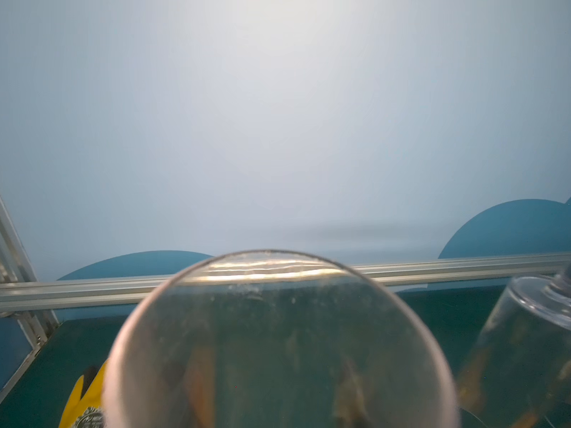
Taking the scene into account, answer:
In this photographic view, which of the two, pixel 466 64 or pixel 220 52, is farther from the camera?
pixel 466 64

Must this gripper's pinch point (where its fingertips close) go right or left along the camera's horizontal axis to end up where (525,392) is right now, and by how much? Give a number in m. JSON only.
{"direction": "right", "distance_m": 0.159}

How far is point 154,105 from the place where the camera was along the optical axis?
1.026 feet

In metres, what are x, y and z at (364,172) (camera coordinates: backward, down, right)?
(-0.413, -0.060, 0.127)

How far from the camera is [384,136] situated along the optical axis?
1.309 feet

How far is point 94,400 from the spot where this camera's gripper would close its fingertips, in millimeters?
307

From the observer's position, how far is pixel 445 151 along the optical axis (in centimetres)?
43.3

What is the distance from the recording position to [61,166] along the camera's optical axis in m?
0.308

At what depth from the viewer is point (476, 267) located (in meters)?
0.499

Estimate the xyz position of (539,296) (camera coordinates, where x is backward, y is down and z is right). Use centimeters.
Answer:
(-15.2, 4.6, 15.0)

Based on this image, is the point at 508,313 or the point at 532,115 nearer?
the point at 508,313

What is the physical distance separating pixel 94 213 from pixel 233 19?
0.309 m

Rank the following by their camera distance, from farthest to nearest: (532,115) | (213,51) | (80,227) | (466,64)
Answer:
(532,115)
(466,64)
(80,227)
(213,51)

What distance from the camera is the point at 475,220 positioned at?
503 mm

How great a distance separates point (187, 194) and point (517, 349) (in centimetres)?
37.3

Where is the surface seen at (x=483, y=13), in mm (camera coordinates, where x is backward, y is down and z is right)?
(-370, -244, 259)

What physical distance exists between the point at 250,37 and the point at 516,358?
378mm

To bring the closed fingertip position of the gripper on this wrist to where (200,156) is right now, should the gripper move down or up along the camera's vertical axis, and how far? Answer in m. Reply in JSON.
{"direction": "up", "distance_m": 0.136}

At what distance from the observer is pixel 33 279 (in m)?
0.344

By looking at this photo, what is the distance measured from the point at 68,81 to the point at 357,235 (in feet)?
1.542

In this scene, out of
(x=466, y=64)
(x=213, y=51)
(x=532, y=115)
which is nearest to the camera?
(x=213, y=51)

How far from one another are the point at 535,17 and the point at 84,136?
628 millimetres

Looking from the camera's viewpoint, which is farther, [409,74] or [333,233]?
[333,233]

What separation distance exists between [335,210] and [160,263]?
31.0cm

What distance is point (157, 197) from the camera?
1.149 ft

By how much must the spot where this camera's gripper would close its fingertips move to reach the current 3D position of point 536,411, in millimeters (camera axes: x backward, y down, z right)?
(-65, 56, 167)

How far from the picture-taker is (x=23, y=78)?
0.274 meters
